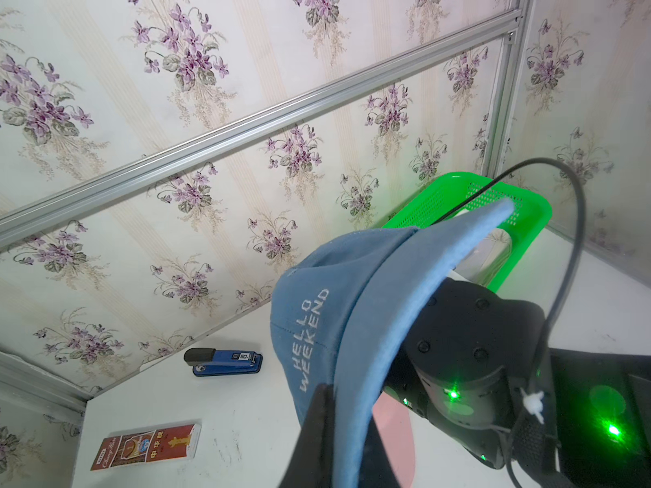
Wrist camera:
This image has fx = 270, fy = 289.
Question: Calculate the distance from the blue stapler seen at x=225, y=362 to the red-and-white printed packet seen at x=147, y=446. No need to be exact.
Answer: 18 cm

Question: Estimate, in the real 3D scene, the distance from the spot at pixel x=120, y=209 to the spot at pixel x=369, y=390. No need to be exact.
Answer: 58 cm

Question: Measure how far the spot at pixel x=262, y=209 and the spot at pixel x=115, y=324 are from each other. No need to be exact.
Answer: 39 cm

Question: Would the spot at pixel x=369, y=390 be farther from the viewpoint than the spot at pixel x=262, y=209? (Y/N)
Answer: N

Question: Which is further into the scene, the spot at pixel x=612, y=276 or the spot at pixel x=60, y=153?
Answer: the spot at pixel x=612, y=276

